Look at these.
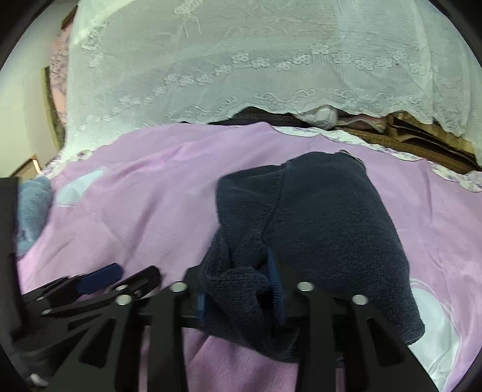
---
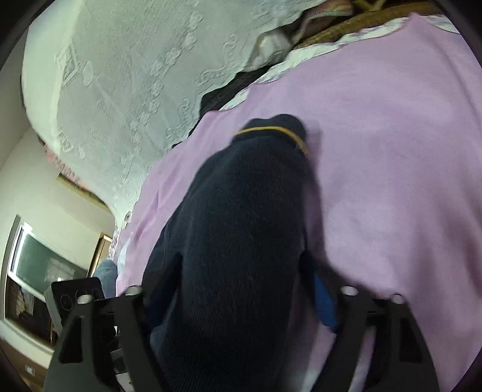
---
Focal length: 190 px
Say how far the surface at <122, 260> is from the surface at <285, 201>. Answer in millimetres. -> About 487 mm.
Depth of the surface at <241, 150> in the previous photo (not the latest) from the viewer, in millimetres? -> About 328 mm.
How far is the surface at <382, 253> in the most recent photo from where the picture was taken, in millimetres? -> About 68 mm.
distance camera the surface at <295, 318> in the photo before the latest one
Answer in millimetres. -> About 61 mm.
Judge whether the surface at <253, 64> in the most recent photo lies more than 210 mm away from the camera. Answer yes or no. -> Yes.
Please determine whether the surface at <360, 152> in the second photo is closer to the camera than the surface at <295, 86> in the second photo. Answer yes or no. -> Yes.
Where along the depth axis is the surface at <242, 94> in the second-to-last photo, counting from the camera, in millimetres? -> About 467 mm.
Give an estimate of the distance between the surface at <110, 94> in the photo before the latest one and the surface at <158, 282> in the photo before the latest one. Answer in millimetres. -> About 749 mm.
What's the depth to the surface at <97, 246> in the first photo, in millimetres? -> About 166 mm.
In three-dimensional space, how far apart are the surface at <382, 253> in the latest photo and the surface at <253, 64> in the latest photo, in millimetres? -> About 394 mm.
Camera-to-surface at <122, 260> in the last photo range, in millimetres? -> About 405 mm.
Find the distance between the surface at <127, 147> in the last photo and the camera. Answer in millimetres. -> About 580 mm.
